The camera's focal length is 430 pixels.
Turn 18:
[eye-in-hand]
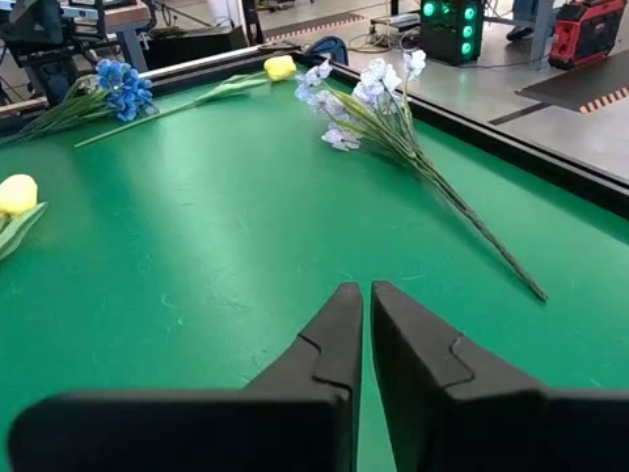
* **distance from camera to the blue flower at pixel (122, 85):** 557 millimeters
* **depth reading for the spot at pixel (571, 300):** 244 millimeters
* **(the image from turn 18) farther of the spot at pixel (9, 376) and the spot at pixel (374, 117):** the spot at pixel (374, 117)
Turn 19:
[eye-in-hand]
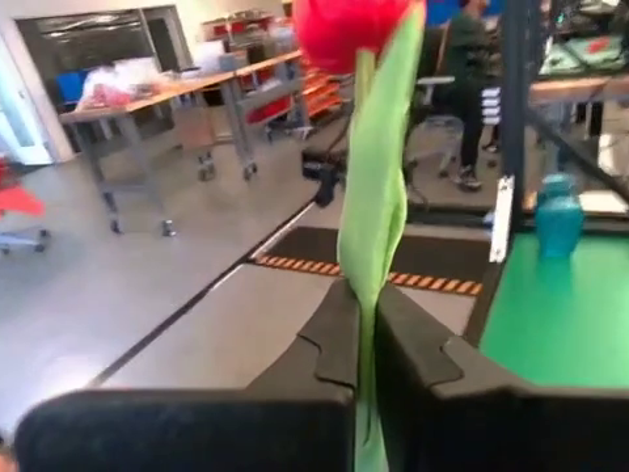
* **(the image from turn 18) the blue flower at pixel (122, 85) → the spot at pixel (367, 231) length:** 425 millimeters
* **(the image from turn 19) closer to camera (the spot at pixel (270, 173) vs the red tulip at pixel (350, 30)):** the red tulip at pixel (350, 30)
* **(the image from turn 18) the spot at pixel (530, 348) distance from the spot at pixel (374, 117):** 259 millimeters
